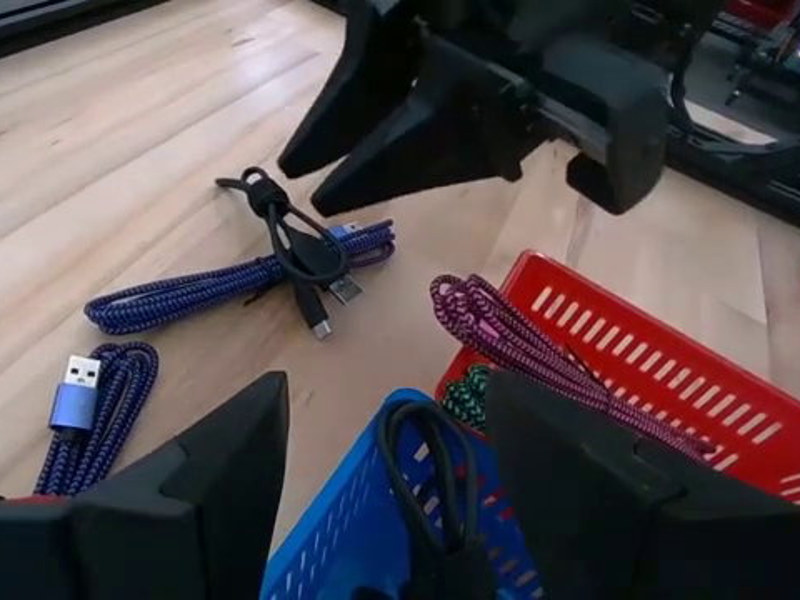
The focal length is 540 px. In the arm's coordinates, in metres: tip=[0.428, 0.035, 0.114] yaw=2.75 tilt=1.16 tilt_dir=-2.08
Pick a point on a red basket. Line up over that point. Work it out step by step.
Red basket: at (784, 450)
Where the gripper would land: (322, 527)
Error right in the picture ~ 0.202 m
Error up in the picture ~ 0.055 m
Picture right, in the arm's axes = (cos(yaw), sin(yaw)) = (cos(2.75), sin(2.75)) = (-0.924, 0.382)
Picture up, in the arm's axes = (-sin(yaw), cos(yaw)) = (-0.382, -0.924)
Move = error right * picture right + error up * picture up = 0.202 * (-0.924, 0.382) + 0.055 * (-0.382, -0.924) = (-0.208, 0.026) m
Goal = tip + move = (0.428, 0.035) + (-0.208, 0.026) = (0.220, 0.061) m
Length of the move = sqrt((-0.208)**2 + 0.026**2) = 0.210 m
Already lined up (within 0.02 m)? 0.210 >= 0.02, so no
